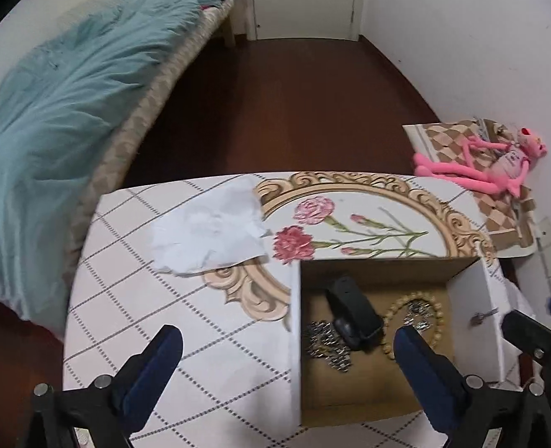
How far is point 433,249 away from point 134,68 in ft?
2.056

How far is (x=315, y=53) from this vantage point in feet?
5.053

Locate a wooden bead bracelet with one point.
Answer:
(438, 317)

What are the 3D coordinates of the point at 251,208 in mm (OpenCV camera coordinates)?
(-26, -17, 284)

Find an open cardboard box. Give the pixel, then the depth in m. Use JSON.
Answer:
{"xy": [295, 332], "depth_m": 0.157}

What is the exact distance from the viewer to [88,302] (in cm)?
24.1

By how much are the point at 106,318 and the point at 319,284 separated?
9.36 inches

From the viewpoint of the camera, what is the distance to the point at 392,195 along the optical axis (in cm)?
29.9

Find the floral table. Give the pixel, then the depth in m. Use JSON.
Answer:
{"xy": [159, 303], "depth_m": 0.241}

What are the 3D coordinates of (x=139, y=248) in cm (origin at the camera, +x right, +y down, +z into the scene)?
(-16.3, 2.5, 27.6)

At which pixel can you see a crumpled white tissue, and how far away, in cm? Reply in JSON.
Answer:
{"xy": [209, 231], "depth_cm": 27.2}

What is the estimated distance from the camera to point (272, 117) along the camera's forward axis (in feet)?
3.616

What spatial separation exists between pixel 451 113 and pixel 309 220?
1093mm

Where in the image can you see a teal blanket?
[34, 135]

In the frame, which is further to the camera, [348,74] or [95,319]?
[348,74]

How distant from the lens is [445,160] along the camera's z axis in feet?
2.070

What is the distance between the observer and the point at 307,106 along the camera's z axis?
1142 mm

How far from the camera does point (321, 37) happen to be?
1735 millimetres

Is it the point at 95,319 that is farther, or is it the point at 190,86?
the point at 190,86

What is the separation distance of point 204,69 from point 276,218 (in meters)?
1.631

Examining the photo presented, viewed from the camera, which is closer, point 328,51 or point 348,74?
point 348,74

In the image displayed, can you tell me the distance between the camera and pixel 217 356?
21.2 centimetres

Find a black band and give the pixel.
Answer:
(354, 313)
